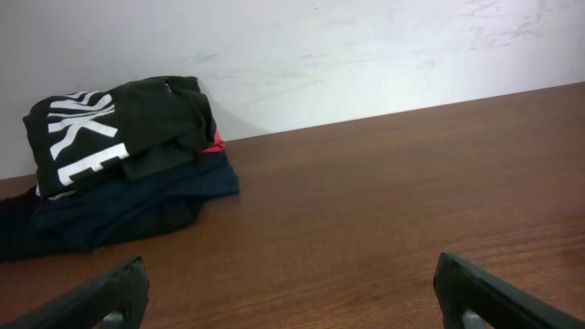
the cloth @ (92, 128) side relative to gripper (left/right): left
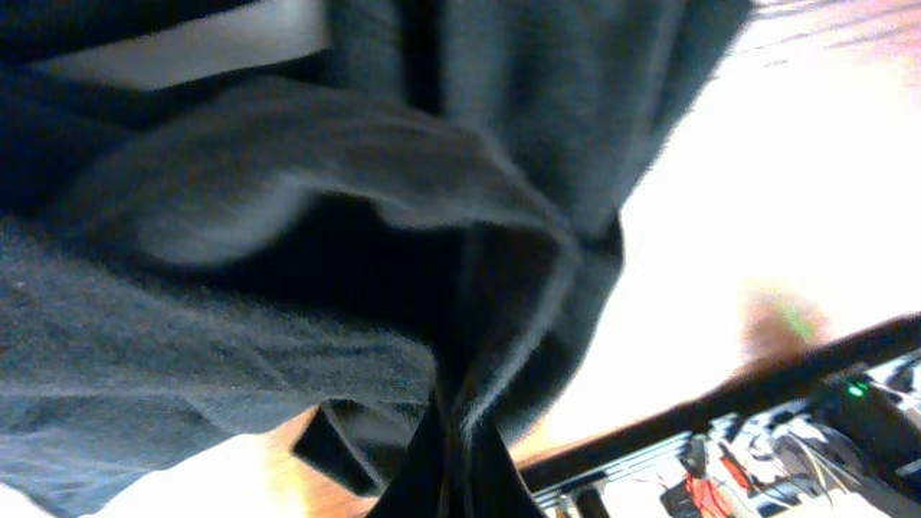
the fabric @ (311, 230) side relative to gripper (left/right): left
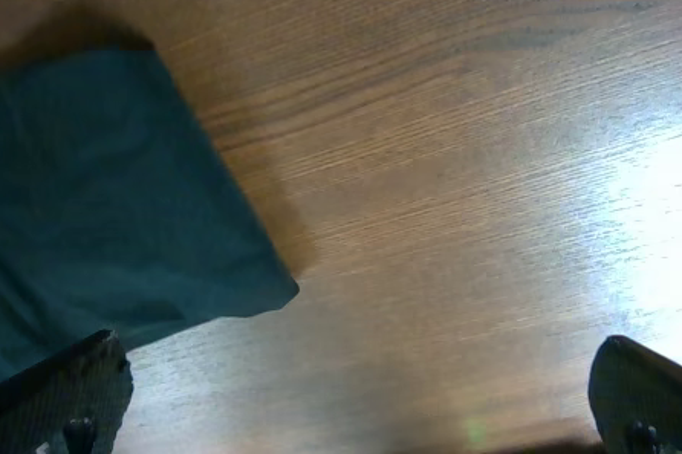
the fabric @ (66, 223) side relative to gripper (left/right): left
